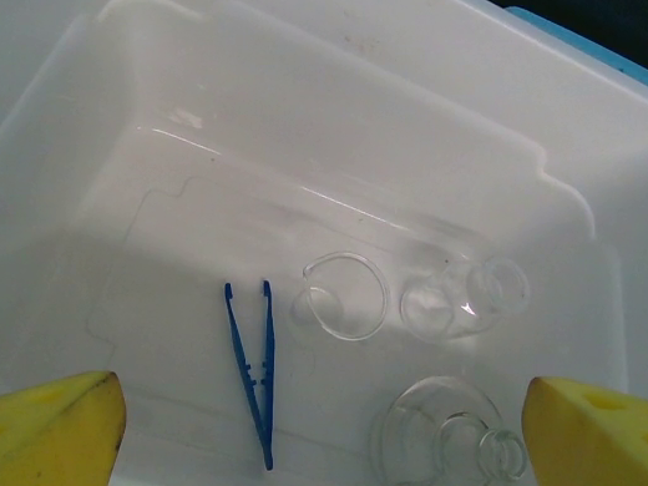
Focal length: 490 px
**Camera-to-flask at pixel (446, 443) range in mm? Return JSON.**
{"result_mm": 322}

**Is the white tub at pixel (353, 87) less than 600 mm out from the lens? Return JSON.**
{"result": true}

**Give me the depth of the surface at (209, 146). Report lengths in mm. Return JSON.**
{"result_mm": 329}

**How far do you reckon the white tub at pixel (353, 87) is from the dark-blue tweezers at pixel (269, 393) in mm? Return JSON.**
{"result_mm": 181}

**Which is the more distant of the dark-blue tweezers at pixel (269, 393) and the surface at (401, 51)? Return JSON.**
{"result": "dark-blue tweezers at pixel (269, 393)"}

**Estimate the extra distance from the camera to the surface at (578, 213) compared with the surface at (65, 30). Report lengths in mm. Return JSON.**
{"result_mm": 96}

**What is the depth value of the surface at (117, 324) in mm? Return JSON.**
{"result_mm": 275}

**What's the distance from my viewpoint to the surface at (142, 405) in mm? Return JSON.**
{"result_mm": 266}

